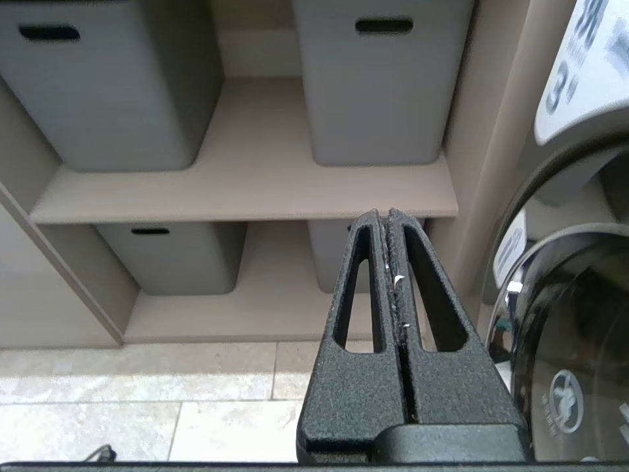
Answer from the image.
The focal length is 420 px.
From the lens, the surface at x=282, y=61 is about 96 centimeters away.
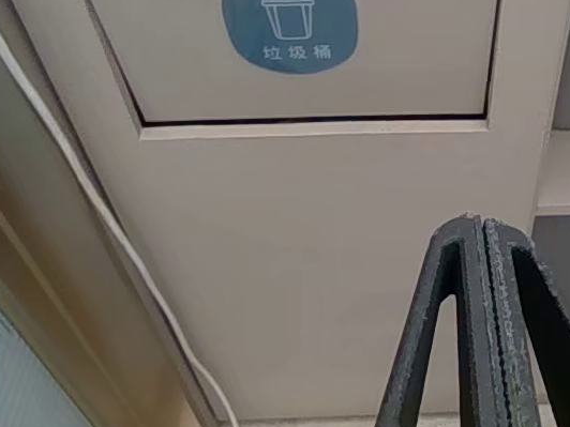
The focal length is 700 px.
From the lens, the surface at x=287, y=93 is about 60 centimeters away.
